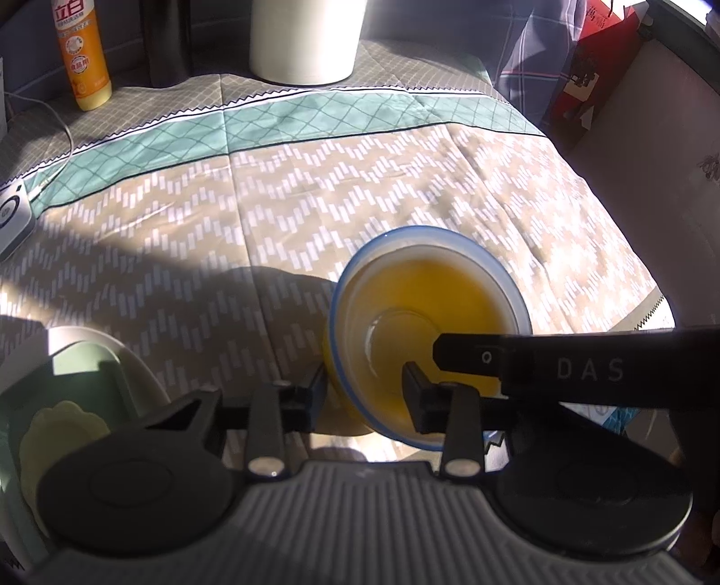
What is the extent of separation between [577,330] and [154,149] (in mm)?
429

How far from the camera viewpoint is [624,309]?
0.278m

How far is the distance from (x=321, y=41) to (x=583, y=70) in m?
0.934

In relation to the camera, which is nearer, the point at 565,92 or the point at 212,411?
the point at 212,411

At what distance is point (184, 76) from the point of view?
0.329 m

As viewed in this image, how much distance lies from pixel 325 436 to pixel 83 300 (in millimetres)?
195

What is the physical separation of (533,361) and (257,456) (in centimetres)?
7.8

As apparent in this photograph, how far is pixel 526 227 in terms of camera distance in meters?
0.293

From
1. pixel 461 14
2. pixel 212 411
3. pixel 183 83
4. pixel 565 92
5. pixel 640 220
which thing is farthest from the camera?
pixel 640 220

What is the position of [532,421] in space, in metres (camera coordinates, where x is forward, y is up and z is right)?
(0.075, -0.035, 0.045)

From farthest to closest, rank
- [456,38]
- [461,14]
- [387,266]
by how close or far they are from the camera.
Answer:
[456,38] > [461,14] > [387,266]

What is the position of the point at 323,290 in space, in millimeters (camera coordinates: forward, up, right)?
(223, -1, -26)

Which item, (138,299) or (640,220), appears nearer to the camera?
(138,299)

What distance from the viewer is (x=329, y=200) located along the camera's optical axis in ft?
0.866

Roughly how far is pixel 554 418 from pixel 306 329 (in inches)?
6.21

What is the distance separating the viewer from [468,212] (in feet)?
0.932

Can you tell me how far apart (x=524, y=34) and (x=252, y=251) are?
33.19 inches

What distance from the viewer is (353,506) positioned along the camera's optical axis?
50 mm

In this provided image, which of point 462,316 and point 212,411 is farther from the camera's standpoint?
point 462,316

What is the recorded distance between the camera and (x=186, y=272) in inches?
8.18

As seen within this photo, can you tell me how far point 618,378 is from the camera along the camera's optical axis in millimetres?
64

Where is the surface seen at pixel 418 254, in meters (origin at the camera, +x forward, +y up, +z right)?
(0.159, 0.017, 0.026)

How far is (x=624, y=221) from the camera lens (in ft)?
3.491
